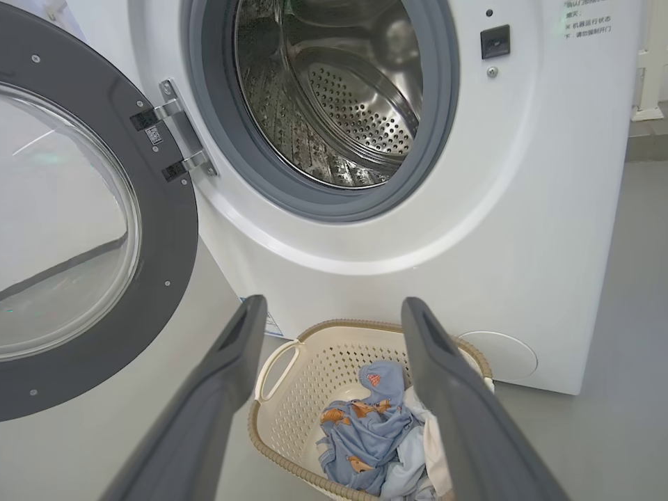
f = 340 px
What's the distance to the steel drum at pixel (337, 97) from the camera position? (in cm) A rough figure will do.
68cm from the camera.

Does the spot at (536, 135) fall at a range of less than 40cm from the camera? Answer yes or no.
yes

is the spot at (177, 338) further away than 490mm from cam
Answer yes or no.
yes

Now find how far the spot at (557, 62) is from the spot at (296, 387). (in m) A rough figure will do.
0.49m or so.

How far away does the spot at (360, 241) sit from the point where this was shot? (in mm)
About 473mm from the camera.

